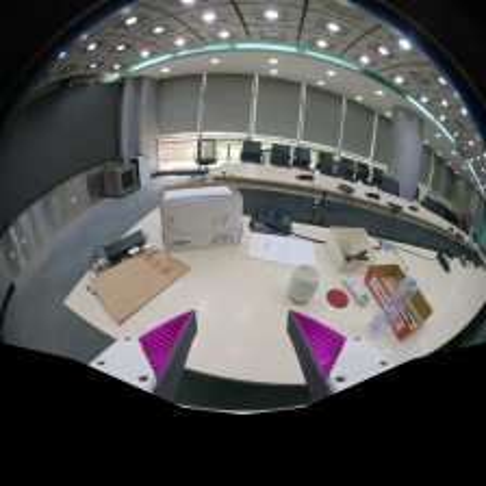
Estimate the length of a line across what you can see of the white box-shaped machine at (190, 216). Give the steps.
Real size ≈ 31.0 cm
Edge pixels: (161, 216), (241, 216)
Apparent size = 241 − 161 = 80 px
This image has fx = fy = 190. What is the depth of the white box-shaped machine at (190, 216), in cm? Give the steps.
Depth = focal length × real size / apparent size = 190 × 31.0 / 80 = 73.6 cm
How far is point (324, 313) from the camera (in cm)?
53.8
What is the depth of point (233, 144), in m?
4.707
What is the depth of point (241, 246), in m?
0.820
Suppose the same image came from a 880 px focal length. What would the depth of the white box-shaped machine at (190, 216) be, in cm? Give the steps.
Depth = focal length × real size / apparent size = 880 × 31.0 / 80 = 341.0 cm
